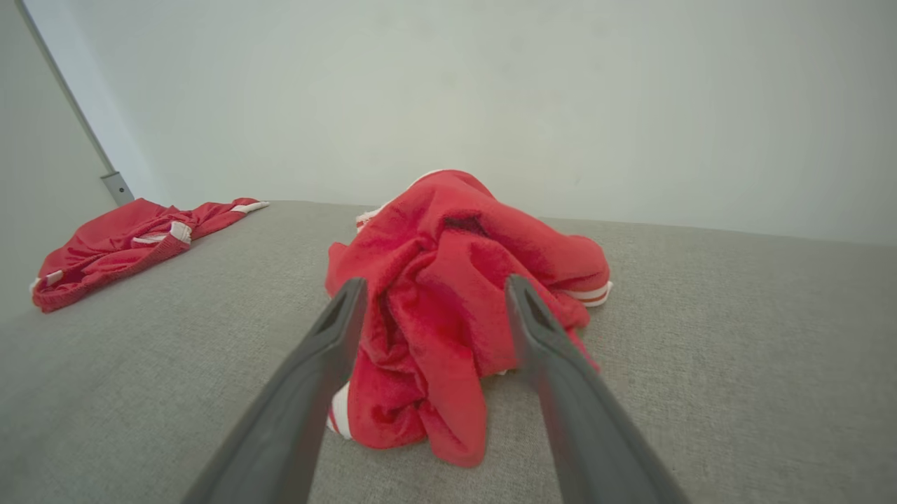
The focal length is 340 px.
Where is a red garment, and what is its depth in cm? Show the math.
Pixel: (437, 249)
Endpoints: (377, 447), (508, 206)
Size in pixels = √((508 - 377)² + (447 - 206)²) = 274 px
True size ≈ 13.2 cm
Depth = focal length · true size / size in pixels = 340 · 13.2 / 274 = 16.4 cm
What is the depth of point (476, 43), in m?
0.467
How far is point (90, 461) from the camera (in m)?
0.196
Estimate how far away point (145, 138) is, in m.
0.868
